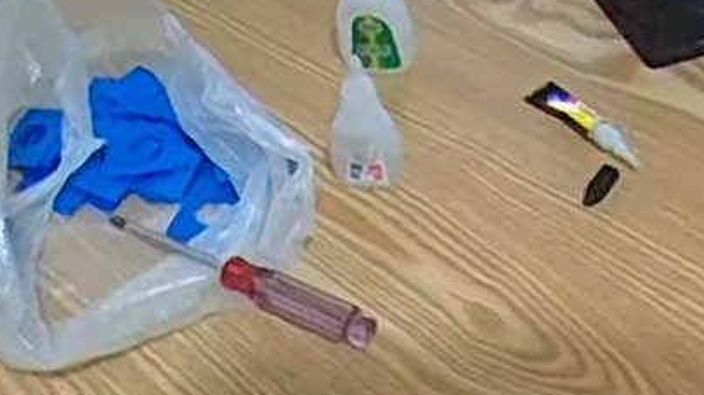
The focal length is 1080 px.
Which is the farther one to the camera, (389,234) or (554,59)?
(554,59)

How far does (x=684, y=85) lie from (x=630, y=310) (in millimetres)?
160

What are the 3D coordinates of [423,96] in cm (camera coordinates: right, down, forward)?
(4.0, -5.6, 59.4)

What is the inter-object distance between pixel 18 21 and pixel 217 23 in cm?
14.4

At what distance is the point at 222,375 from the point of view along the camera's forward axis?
18.95 inches

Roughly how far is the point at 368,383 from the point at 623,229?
0.145 meters

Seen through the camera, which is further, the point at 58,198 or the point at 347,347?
the point at 58,198

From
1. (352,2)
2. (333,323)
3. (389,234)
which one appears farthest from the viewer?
(352,2)

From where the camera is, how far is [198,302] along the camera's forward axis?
0.502 metres

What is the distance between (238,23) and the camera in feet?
2.155

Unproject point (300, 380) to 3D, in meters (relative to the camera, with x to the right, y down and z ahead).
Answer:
(-0.022, 0.080, 0.474)

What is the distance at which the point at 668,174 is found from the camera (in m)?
0.532

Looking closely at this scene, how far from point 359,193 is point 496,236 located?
2.95 inches

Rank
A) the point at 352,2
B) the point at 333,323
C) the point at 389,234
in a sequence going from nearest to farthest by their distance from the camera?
the point at 333,323 → the point at 389,234 → the point at 352,2

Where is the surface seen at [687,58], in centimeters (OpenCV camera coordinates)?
(18.6, -7.7, 59.3)

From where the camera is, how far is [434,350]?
47.7cm

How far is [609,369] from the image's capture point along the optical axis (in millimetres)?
460

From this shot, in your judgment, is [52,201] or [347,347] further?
[52,201]

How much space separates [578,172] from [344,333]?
0.149 m

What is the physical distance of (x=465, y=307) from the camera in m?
0.491

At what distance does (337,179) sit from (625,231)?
14.7cm

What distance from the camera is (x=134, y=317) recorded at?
1.604 feet

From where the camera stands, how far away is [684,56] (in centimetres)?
59.4
